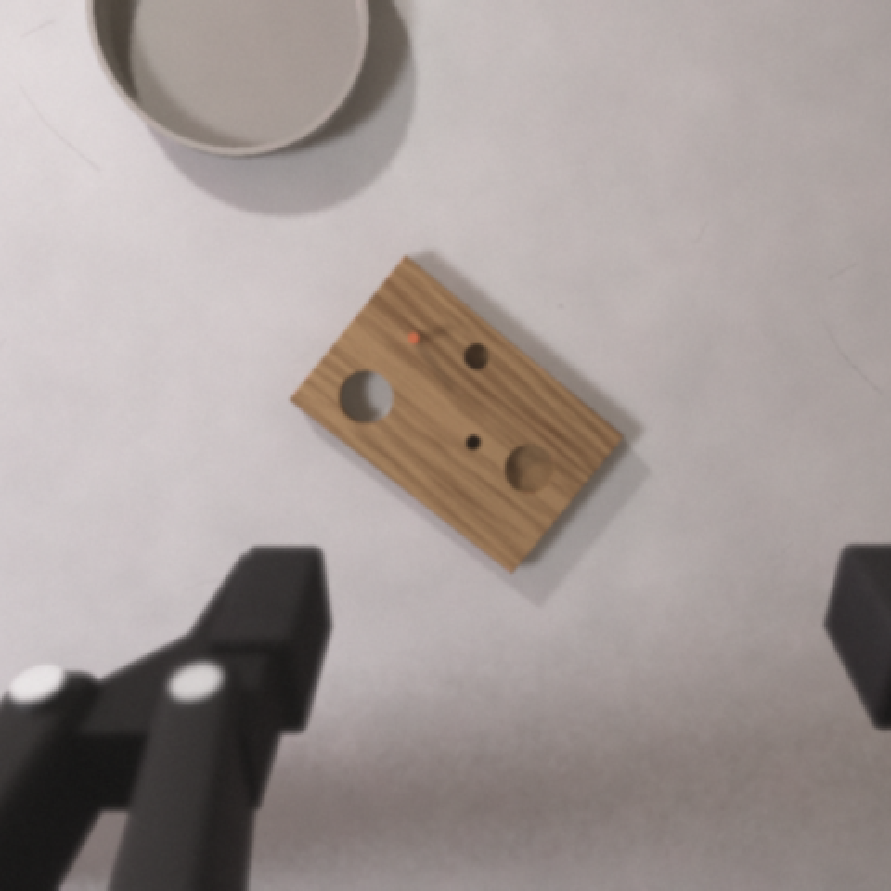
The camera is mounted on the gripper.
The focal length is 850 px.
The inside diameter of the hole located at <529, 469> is 0.9 in.
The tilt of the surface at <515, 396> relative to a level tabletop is 0°.
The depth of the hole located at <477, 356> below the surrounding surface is 0.4 in.
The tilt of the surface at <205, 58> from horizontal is 0°.
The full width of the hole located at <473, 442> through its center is 0.3 in.
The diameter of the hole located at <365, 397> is 1.0 in.
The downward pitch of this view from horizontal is 84°.
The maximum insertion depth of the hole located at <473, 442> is 0.4 in.
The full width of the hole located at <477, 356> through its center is 0.5 in.
